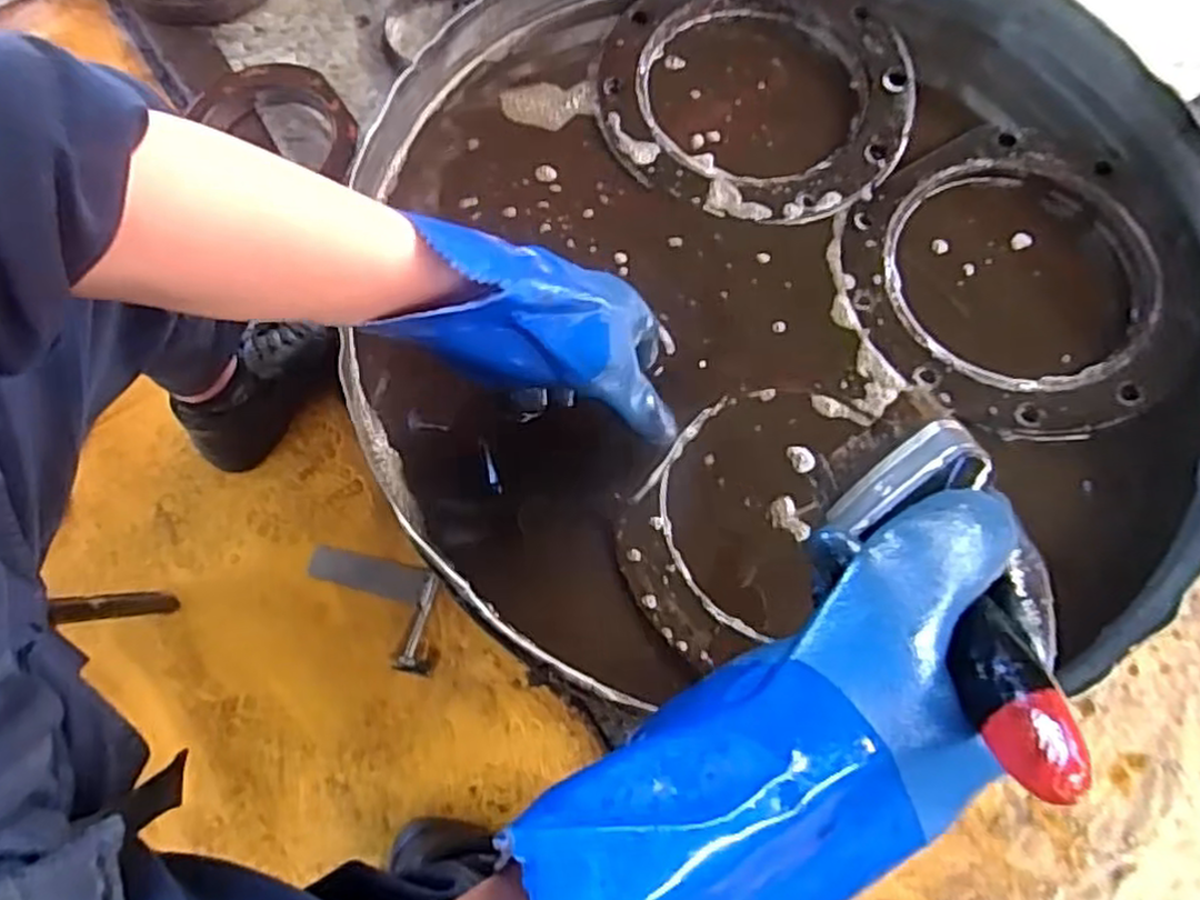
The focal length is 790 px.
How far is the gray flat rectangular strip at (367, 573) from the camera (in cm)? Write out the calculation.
Opposite edges: (309, 558), (424, 588)
True size: about 12.5 cm
Size in pixels = sqrt((424 - 309)^2 + (588 - 558)^2) = 119 px
Distance = focal length * true size / size in pixels = 790 * 12.5 / 119 = 83.0 cm
